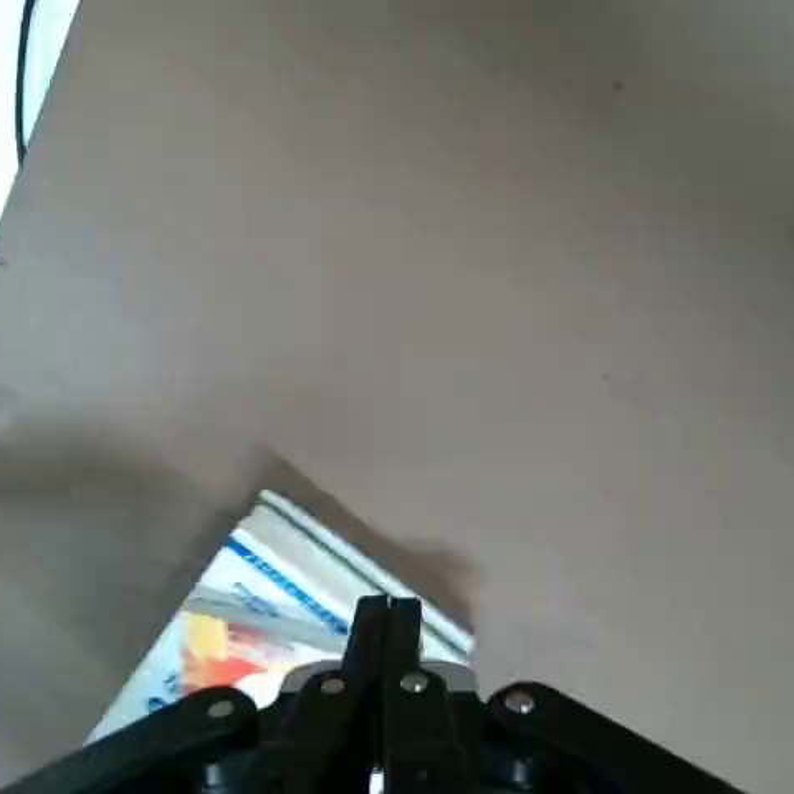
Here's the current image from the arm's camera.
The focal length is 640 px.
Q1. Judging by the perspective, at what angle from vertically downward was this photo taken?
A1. 19 degrees

